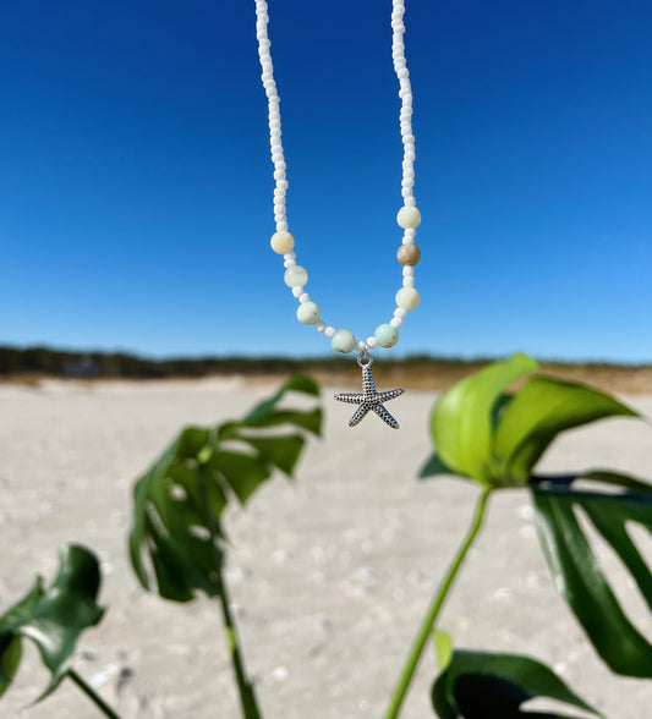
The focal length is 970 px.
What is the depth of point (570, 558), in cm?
52.8
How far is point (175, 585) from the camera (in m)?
0.671
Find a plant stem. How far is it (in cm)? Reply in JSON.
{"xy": [434, 610], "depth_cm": 53.0}
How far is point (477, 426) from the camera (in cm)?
55.4
